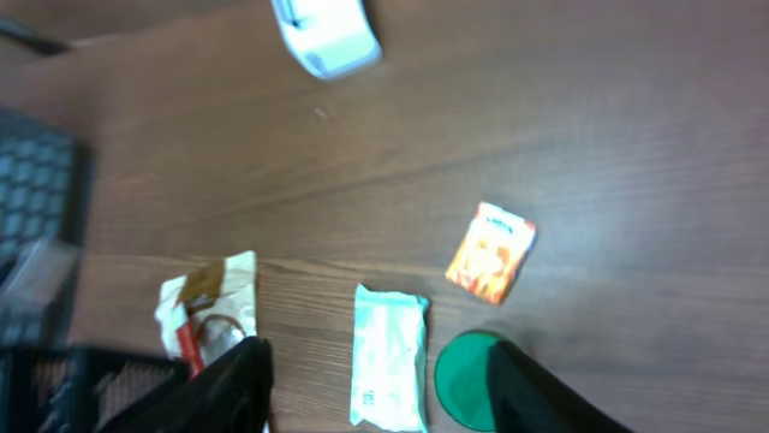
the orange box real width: 0.050 meters
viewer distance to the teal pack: 0.356 meters
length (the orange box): 0.076 meters
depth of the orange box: 0.333 meters
